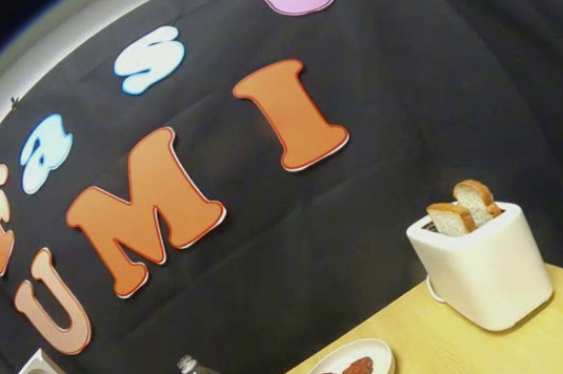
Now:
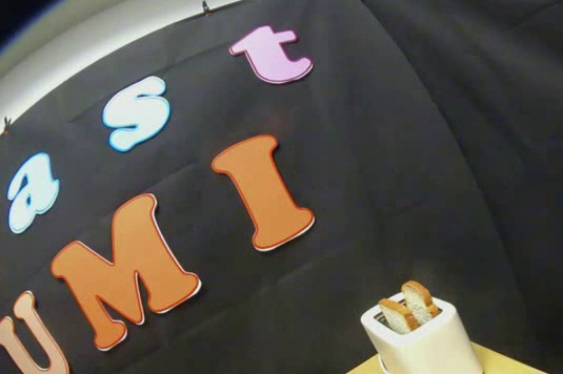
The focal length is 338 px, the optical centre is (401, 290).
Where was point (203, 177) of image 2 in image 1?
[224, 104]
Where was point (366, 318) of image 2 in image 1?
[413, 230]
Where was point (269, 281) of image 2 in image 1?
[302, 203]
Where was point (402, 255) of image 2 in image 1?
[448, 173]
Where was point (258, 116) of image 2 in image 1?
[279, 44]
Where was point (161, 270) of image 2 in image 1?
[182, 202]
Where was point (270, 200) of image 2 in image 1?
[299, 119]
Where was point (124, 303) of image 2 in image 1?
[144, 242]
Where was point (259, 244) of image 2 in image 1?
[289, 164]
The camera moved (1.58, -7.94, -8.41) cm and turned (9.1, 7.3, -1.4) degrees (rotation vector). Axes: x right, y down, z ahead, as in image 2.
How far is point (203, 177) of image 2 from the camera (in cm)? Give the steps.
Same point in image 1: (224, 104)
Lens distortion: too large to triangulate
Estimated depth ≈ 65.0 cm
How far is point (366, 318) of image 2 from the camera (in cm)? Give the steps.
Same point in image 1: (413, 230)
Lens distortion: too large to triangulate
Estimated depth ≈ 62.0 cm
